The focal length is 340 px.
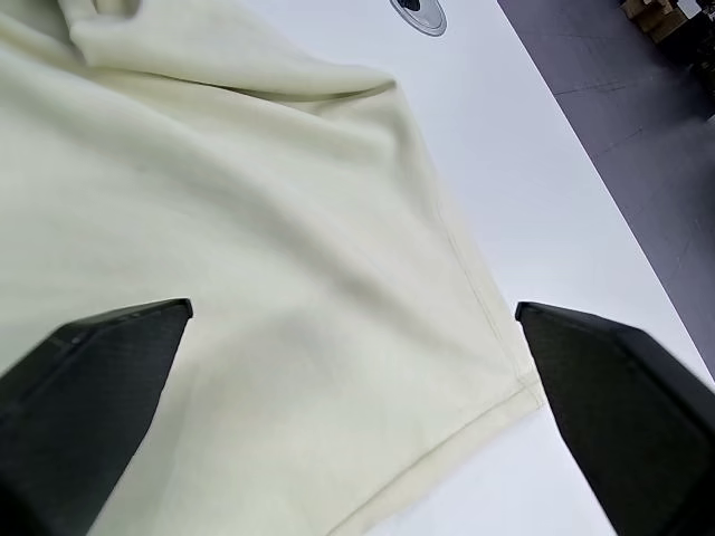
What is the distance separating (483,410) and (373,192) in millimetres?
124

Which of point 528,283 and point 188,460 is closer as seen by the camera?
point 188,460

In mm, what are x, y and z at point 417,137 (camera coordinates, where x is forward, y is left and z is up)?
(209, -37, 91)

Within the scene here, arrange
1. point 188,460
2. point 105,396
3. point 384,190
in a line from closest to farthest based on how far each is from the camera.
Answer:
point 105,396
point 188,460
point 384,190

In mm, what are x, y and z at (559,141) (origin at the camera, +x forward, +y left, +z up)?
(305, -182, 130)

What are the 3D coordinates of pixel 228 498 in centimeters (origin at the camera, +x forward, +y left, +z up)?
(10.7, 4.1, -6.7)

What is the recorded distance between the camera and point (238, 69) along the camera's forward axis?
0.154 meters

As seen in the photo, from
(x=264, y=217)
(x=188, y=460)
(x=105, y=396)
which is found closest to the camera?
(x=105, y=396)

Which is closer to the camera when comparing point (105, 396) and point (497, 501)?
point (105, 396)

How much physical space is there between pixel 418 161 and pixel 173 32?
133 millimetres

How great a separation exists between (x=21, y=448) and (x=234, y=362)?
0.246 feet

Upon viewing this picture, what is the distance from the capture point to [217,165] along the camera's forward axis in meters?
0.136

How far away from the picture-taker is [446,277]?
7.29 inches

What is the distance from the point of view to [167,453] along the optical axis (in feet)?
0.339

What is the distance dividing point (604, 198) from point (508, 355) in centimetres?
22.4

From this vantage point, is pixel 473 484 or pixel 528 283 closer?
pixel 473 484

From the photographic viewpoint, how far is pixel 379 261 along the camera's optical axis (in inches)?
6.52

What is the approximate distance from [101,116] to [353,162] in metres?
0.107

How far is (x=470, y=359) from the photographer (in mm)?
175

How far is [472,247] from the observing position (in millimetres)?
204

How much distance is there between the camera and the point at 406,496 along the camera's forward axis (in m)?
0.136

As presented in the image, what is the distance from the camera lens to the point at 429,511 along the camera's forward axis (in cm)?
13.9

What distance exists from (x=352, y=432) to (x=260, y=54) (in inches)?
7.01
